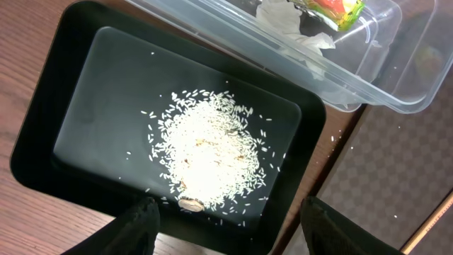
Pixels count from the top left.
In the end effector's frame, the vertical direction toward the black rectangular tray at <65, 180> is down.
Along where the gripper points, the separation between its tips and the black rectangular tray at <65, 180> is 12.4 cm.
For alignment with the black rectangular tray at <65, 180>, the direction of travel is left.
